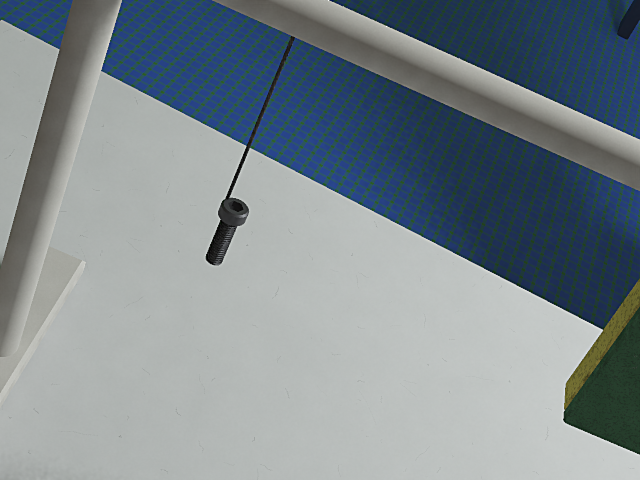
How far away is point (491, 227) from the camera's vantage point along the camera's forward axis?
2294 mm

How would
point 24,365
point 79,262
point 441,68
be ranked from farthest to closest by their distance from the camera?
point 79,262 > point 24,365 > point 441,68

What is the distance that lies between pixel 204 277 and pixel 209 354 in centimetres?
6.0

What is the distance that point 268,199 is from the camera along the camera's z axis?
783mm

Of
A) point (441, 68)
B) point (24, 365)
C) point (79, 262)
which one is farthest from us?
point (79, 262)

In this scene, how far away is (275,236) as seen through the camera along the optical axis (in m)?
0.758

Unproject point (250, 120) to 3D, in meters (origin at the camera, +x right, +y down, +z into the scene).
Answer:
(-0.128, -0.220, 2.272)

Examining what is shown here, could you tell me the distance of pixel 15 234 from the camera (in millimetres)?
550

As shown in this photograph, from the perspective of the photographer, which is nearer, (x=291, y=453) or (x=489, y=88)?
(x=489, y=88)

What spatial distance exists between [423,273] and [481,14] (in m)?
2.251

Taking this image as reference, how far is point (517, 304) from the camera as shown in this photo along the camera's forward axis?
79.5 cm

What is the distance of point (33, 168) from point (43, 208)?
0.020m

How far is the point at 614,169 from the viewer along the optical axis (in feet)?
1.530

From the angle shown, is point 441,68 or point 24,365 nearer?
point 441,68

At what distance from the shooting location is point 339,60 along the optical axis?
2546 millimetres

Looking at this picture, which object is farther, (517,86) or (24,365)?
(24,365)

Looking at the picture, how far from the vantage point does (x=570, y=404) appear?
0.522m

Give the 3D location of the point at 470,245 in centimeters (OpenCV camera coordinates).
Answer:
(27.1, 1.0, 222.8)

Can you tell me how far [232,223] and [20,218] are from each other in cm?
9.8

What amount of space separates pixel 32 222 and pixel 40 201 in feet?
0.042

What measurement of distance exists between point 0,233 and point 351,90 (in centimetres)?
184.0

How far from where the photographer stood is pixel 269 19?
18.15 inches

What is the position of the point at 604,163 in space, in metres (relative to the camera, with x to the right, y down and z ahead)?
(0.107, -0.029, 0.466)
